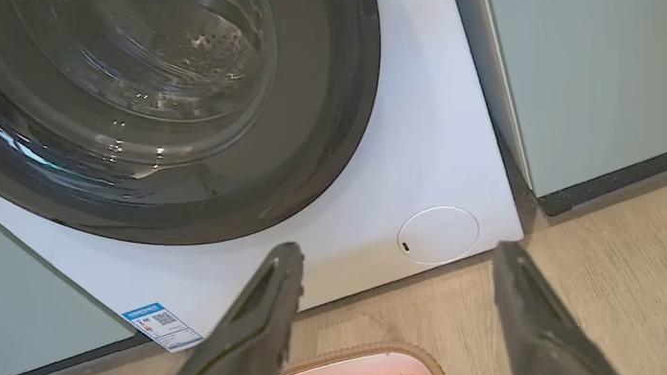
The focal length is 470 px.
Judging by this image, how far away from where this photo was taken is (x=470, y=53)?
0.485 meters

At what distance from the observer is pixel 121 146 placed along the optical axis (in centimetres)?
57.1

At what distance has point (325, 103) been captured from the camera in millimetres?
481

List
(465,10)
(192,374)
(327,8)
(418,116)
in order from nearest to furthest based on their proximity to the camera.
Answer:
(192,374) → (327,8) → (465,10) → (418,116)

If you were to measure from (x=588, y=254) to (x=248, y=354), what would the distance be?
2.134 ft

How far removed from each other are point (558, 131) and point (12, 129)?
2.024 feet

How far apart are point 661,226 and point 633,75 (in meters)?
0.227

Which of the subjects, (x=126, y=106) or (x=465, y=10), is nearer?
(x=465, y=10)

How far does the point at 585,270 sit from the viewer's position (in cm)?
60.4

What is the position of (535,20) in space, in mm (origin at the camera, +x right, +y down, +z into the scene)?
(210, -175, 470)

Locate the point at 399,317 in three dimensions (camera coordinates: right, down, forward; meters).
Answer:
(0.096, 0.191, 0.692)

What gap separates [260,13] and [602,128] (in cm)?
42.3

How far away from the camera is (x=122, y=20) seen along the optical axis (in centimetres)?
49.0

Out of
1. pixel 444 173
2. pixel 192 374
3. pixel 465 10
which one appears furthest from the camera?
pixel 444 173

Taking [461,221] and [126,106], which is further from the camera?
[461,221]

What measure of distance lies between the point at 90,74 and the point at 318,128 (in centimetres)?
25.0

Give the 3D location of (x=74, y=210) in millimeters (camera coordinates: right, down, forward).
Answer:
(-297, 26, 582)

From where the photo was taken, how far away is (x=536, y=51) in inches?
19.30

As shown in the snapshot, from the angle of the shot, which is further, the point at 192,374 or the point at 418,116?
the point at 418,116

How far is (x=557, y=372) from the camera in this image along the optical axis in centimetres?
7.4

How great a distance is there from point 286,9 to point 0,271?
56.8 cm

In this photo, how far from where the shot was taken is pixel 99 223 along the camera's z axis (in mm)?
590

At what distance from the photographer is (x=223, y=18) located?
18.92 inches
